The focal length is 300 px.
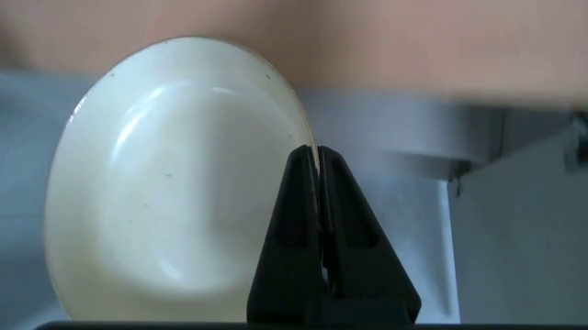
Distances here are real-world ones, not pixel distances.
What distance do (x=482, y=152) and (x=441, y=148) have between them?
6.2 cm

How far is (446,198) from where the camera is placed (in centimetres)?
85.3

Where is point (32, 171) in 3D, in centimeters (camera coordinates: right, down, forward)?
(-53.5, 1.5, 60.9)

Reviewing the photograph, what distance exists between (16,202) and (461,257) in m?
0.941

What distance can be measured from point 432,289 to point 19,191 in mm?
1009

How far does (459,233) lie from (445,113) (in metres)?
0.307

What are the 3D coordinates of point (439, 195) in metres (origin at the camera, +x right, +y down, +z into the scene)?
(0.427, 0.090, 0.859)

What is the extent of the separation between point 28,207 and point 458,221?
0.926 metres

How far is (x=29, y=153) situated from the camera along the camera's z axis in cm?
59.6

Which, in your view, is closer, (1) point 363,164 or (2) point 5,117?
(2) point 5,117

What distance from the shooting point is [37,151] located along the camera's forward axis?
0.607 meters

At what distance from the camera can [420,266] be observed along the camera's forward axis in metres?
0.839

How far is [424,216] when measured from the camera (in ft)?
2.823

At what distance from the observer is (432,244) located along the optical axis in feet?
2.756

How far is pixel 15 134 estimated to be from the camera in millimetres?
566

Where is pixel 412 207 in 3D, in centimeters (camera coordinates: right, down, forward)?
(35.5, 12.7, 87.2)

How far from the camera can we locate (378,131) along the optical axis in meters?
0.536

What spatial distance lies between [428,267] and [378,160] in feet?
1.083

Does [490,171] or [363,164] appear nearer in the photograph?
[490,171]

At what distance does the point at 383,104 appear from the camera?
0.535 meters
